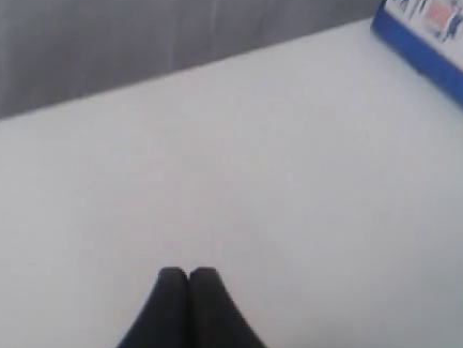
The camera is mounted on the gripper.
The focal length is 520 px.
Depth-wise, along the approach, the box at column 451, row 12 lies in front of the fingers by 20.5 cm.
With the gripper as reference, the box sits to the right.
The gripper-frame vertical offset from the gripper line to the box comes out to 4.8 cm up.
